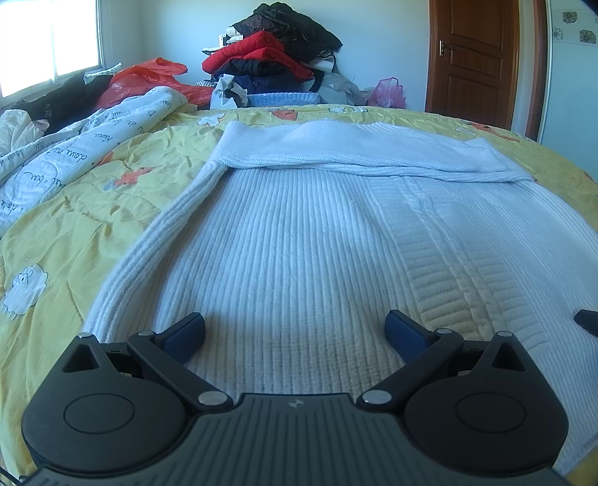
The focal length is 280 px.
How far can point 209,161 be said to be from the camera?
0.288 metres

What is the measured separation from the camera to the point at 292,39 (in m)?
1.525

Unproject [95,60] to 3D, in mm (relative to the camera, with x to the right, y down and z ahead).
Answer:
(-1694, -1584, 1493)

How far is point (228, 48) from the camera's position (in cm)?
143.3

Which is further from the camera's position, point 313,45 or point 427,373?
point 313,45

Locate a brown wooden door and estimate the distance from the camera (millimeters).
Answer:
(475, 56), 1608 millimeters

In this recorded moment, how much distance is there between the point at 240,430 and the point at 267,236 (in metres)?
0.163

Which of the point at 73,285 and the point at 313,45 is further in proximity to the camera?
the point at 313,45

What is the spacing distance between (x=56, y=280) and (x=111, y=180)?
0.217 metres

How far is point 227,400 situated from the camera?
0.059m

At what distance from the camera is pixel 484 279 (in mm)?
160

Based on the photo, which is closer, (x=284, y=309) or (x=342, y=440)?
(x=342, y=440)

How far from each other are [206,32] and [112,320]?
8.921ft

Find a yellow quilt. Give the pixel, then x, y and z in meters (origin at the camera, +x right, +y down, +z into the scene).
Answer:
[67,232], at (-0.247, -0.018, 0.229)

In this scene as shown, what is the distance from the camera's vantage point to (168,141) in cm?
43.4

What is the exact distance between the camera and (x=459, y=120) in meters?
0.655

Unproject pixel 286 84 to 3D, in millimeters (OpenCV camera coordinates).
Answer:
(-58, -1004, 1514)

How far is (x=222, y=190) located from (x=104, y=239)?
125 mm

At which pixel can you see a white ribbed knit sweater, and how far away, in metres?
(299,239), 0.200 metres

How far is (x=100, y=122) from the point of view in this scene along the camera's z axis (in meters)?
0.476

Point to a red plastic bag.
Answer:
(146, 75)
